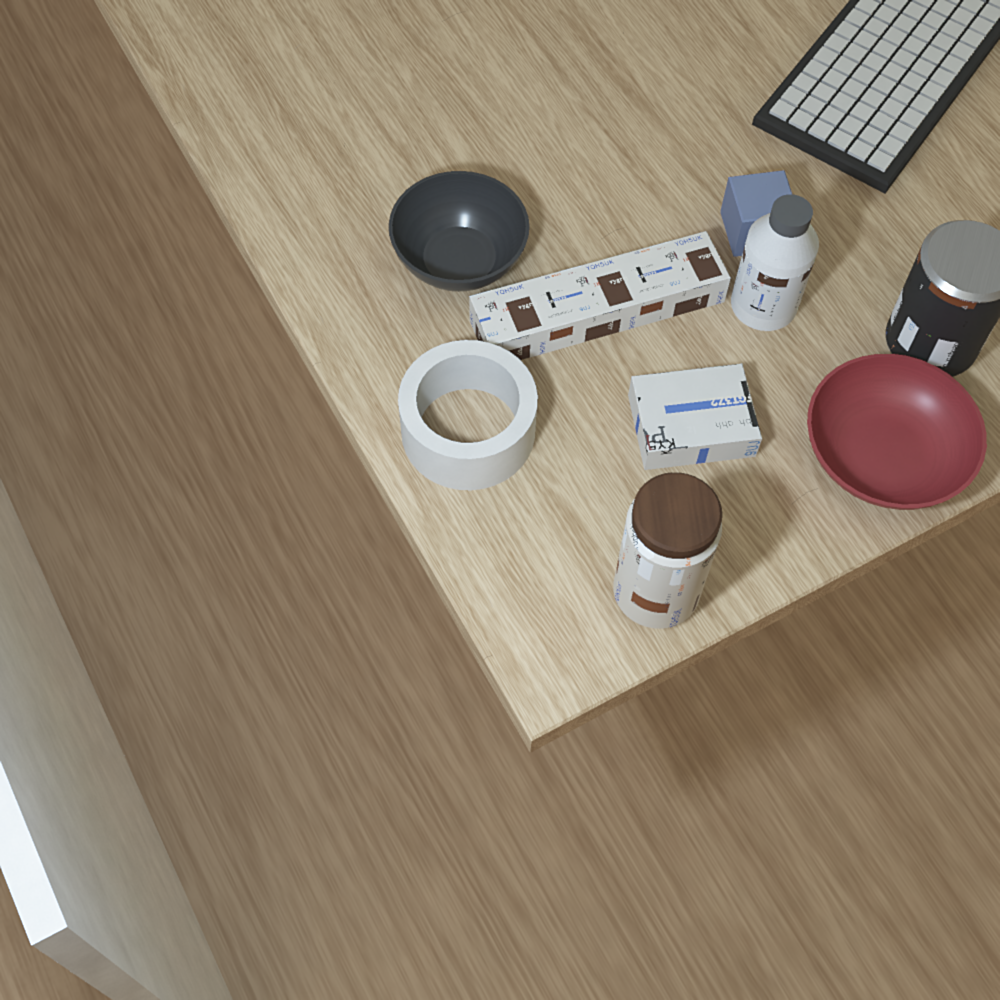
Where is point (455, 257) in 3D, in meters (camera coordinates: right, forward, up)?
(-0.036, 1.159, 0.197)

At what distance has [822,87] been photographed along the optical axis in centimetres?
123.3

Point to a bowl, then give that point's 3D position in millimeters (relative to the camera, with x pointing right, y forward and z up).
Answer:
[896,431], at (302, 1088, 52)

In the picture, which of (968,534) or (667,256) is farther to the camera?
(968,534)

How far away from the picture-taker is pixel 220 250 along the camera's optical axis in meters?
2.049

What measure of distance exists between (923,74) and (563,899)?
960mm

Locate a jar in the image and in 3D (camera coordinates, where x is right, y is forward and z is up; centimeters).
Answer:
[667, 549], at (10.6, 90.3, -3.1)

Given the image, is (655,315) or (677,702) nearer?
(655,315)

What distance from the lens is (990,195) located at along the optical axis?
1.202 meters

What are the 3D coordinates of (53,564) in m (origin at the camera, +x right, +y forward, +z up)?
(-0.568, 1.816, -0.082)

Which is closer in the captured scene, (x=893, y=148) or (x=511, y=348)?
(x=511, y=348)

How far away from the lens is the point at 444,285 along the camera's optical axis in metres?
1.107

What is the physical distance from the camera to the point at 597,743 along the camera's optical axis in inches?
67.57

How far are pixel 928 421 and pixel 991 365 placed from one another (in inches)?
3.23

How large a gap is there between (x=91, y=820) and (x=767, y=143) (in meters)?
0.785

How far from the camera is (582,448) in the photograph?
1.082 m

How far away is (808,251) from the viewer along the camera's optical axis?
3.485ft

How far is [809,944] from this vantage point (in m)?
1.610

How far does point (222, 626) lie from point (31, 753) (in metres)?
0.832
